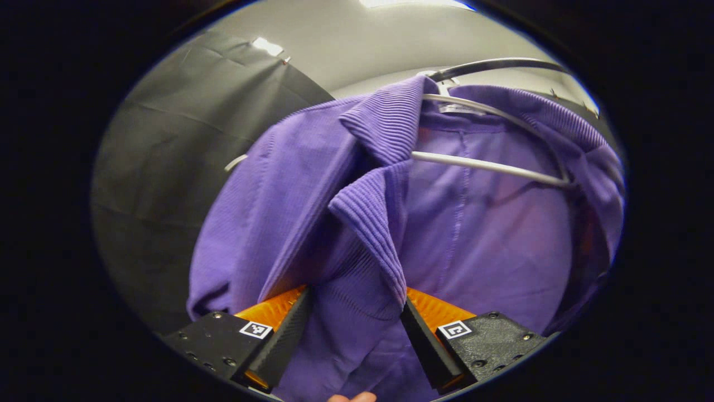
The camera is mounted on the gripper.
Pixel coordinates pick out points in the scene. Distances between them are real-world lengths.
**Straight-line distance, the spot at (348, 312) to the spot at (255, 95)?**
Approximately 34.0 inches.

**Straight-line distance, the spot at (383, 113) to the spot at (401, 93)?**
Approximately 1.4 inches.

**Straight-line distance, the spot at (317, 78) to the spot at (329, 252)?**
Approximately 102.5 inches.

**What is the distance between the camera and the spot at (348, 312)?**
Approximately 4.1 inches.

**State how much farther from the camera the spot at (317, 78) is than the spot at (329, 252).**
Approximately 65.6 inches.

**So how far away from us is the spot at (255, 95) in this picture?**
Approximately 21.1 inches.

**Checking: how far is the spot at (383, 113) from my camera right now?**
Approximately 4.0 inches.

